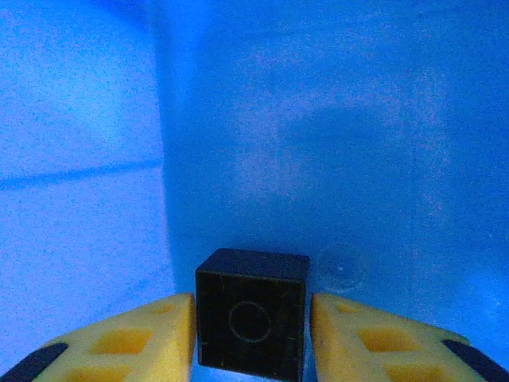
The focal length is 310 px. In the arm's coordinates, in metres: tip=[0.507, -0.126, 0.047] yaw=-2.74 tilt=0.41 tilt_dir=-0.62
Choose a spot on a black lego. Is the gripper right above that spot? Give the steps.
Black lego: at (251, 322)
Going straight down, the gripper lands at: (252, 310)
Offset right in the picture ~ 0.002 m
Offset up in the picture ~ -0.001 m
Picture right, in the arm's axes = (cos(yaw), sin(yaw)) = (cos(-2.74), sin(-2.74)) = (-0.920, -0.391)
Picture up, in the arm's axes = (-sin(yaw), cos(yaw)) = (0.391, -0.920)
Move = offset right * picture right + offset up * picture up = 0.002 * (-0.920, -0.391) + (-0.001) * (0.391, -0.920) = (-0.002, 0.000) m
Goal = tip + move = (0.507, -0.126) + (-0.002, 0.000) = (0.505, -0.126) m
Length of the move = sqrt((-0.002)**2 + 0.000**2) = 0.002 m
Lined up (within 0.02 m)? 0.002 < 0.02, so yes
